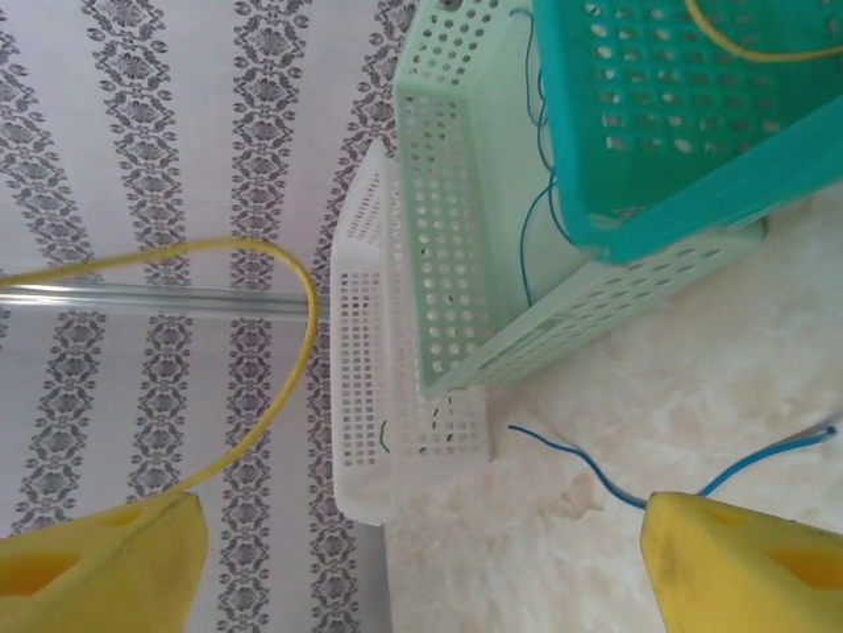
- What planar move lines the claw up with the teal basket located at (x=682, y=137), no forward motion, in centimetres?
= right by 10.2, then up by 5.0
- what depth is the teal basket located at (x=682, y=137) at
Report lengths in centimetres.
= 20.1
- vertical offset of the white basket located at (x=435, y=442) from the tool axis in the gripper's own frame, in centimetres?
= down by 20.3
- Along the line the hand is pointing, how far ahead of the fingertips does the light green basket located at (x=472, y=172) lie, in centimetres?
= 44.7
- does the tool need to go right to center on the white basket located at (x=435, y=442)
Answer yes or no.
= Yes
